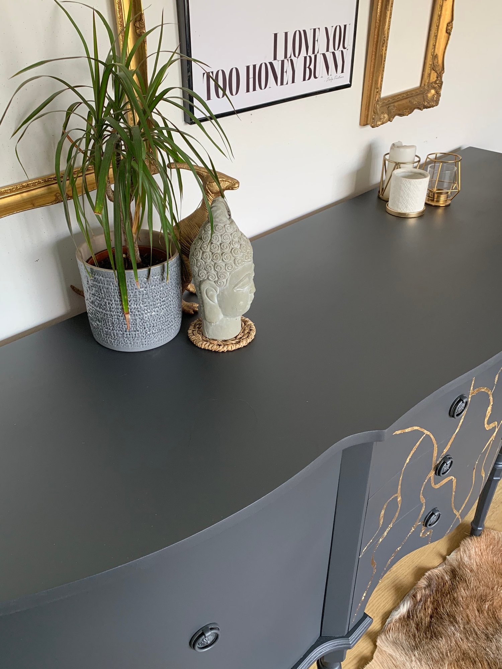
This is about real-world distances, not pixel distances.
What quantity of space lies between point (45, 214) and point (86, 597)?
61cm

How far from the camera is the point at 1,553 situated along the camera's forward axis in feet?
1.98

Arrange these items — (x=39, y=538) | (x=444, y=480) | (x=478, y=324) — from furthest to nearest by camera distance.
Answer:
(x=444, y=480), (x=478, y=324), (x=39, y=538)

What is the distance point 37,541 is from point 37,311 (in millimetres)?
500

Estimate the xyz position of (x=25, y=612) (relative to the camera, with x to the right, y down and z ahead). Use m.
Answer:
(-0.26, 0.32, 0.63)

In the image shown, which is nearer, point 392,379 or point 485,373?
point 392,379

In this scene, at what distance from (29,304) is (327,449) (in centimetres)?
60

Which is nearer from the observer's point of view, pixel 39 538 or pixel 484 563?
pixel 39 538

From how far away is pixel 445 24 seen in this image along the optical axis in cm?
148

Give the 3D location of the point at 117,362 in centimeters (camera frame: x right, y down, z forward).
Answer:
(-22, 5, 88)

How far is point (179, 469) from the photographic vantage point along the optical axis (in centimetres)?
70

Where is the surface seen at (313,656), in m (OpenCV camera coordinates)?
(0.13, 0.66, 1.11)

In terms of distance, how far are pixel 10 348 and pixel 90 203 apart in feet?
1.12

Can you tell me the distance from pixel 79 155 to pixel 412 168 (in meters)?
0.88

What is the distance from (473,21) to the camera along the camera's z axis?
159cm

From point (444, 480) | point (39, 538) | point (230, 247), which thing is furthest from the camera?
point (444, 480)

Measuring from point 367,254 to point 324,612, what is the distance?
757 millimetres

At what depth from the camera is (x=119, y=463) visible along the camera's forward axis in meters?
0.71

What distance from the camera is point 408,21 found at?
1402 millimetres

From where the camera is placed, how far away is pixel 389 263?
46.4 inches

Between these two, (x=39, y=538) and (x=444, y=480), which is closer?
(x=39, y=538)

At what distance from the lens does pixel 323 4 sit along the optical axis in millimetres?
1150

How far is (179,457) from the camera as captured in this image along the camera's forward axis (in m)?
0.71
